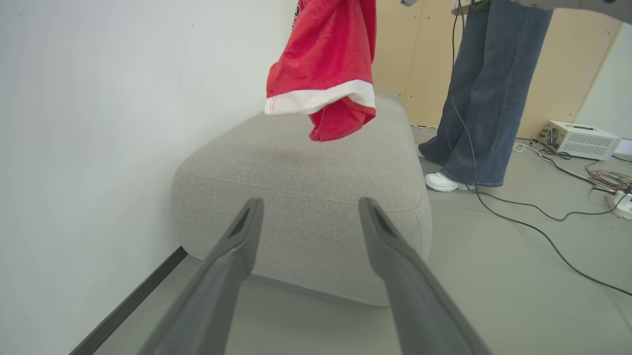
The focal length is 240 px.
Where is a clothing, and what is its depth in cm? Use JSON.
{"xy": [505, 26], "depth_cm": 72.3}
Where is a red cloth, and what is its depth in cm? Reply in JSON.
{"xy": [319, 77], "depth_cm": 31.0}
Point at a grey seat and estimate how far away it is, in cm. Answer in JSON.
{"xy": [310, 176], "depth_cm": 44.4}
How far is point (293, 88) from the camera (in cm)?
31.6
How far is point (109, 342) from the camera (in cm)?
47.0
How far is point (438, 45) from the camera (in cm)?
141.8
